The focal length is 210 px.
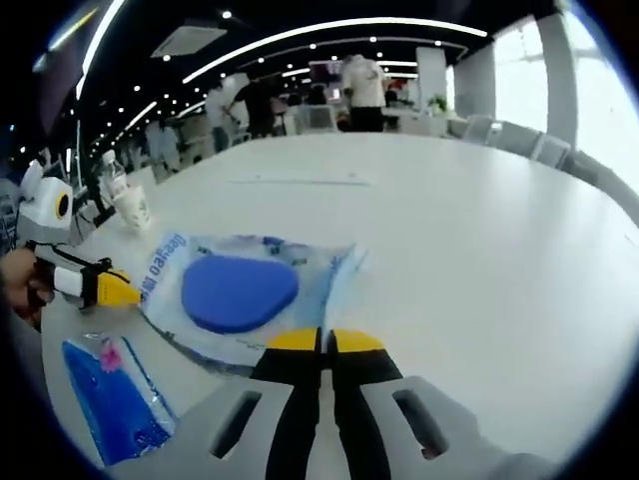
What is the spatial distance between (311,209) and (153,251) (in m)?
0.236

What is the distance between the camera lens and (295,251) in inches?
7.43

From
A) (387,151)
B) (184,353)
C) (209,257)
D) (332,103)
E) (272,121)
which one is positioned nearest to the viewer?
(184,353)

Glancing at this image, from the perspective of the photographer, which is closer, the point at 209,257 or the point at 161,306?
the point at 161,306

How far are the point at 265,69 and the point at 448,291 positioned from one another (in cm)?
626.7

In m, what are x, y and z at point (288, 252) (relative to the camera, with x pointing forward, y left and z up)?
(0.188, 0.032, -0.014)

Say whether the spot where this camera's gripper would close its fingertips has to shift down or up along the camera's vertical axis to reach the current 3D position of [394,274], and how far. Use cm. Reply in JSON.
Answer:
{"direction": "up", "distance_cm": 2.4}

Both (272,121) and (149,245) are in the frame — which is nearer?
(149,245)

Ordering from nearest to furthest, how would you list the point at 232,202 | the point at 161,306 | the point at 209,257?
the point at 161,306
the point at 209,257
the point at 232,202

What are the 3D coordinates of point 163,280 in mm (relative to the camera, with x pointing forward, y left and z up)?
(156, 153, -42)

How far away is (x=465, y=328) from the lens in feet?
0.366

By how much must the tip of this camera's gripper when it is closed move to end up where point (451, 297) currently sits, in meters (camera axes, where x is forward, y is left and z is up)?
(0.008, -0.086, 0.009)

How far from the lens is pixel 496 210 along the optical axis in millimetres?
230

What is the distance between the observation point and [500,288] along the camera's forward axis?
0.130 meters

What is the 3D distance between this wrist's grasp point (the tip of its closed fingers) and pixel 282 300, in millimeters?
44

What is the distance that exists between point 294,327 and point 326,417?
62mm

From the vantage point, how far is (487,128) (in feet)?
5.024

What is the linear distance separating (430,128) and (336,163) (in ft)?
8.832

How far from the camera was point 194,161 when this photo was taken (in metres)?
4.265

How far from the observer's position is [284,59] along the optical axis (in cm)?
402.9

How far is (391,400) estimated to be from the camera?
4.9 cm

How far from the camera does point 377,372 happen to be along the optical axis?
66 millimetres

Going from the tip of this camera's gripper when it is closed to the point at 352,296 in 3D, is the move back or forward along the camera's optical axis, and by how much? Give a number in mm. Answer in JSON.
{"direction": "forward", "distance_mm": 25}

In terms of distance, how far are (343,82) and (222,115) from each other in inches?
77.37

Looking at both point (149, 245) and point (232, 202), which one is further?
point (232, 202)

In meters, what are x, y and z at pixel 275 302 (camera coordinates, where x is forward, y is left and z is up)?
(0.139, 0.034, -0.046)
